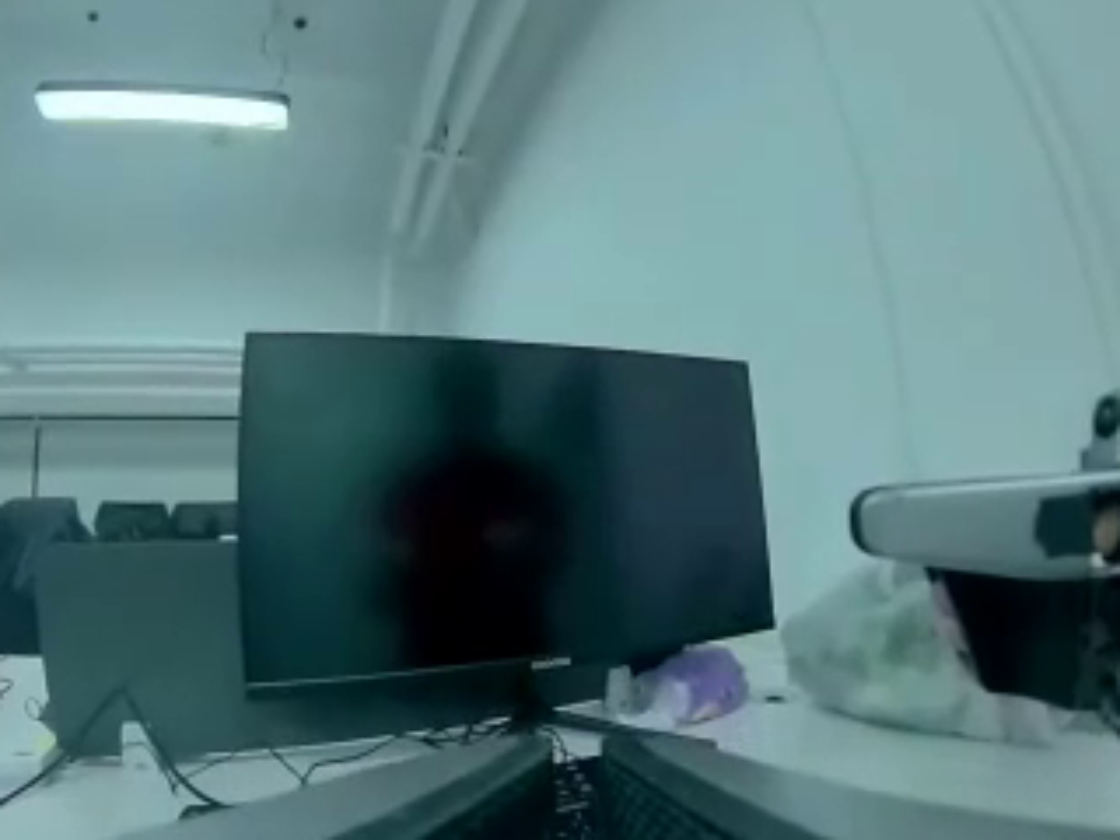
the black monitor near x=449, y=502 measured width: 35.7 cm
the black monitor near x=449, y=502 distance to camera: 54.1 cm
